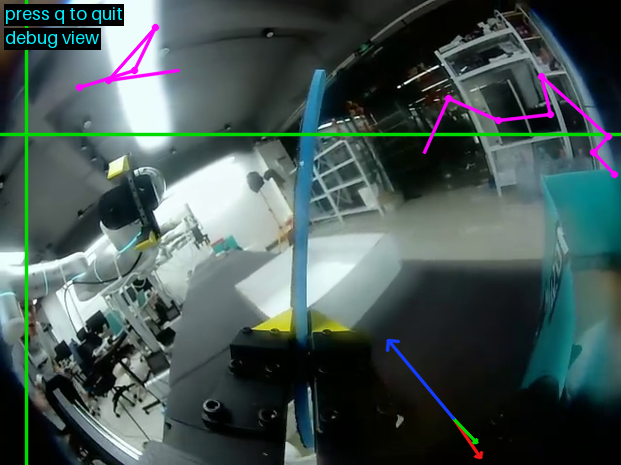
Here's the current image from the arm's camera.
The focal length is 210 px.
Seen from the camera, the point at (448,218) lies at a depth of 1.99m.
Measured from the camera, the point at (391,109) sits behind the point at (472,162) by 1.01m.
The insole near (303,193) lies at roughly 0.09m from the camera.
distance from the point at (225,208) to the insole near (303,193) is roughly 4.78m
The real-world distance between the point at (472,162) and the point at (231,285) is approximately 4.44m.
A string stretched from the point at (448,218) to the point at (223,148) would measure 4.87m.
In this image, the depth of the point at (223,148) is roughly 4.48m.
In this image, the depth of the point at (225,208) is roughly 4.47m.
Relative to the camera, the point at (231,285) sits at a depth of 1.03m.
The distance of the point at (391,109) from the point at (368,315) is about 5.04m.
